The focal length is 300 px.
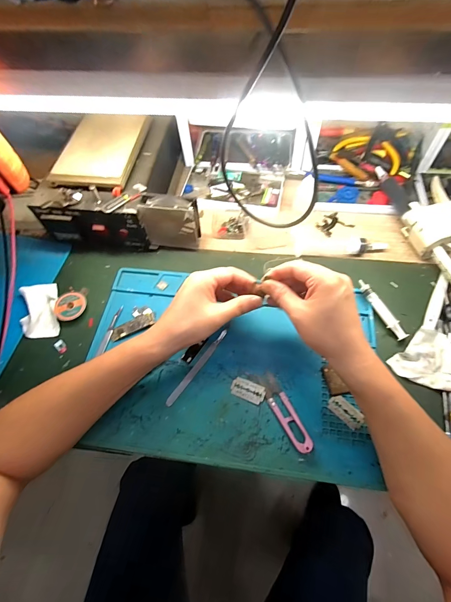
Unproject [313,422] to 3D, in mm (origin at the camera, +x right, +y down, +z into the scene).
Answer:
(103, 141, 348)

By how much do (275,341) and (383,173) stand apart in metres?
0.353

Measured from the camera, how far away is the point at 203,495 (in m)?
0.969

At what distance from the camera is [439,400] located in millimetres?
353

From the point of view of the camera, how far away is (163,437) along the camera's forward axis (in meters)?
0.349

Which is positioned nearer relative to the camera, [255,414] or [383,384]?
[383,384]

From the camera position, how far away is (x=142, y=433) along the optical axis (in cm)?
35.1

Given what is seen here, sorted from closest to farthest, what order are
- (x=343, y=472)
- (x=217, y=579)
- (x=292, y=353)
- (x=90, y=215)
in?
(x=343, y=472), (x=292, y=353), (x=90, y=215), (x=217, y=579)

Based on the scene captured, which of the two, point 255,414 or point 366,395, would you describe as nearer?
point 366,395

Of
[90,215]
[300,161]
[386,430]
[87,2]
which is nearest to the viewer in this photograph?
[87,2]

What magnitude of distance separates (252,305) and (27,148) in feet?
1.612

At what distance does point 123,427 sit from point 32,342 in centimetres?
18.8

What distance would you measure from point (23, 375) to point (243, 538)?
836 millimetres

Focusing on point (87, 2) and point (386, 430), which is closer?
point (87, 2)

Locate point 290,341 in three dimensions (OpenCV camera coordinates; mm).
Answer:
(85, 54, 394)

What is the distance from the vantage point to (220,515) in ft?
3.049

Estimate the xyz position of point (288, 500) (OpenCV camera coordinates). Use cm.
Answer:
(19.2, 61.0, 91.3)

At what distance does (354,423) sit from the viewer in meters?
0.345

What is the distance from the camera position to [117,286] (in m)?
0.453

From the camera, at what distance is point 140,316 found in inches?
16.78

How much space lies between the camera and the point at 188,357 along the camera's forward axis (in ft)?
1.293

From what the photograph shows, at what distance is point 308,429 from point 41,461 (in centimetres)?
28.8

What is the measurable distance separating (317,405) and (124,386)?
0.226 m
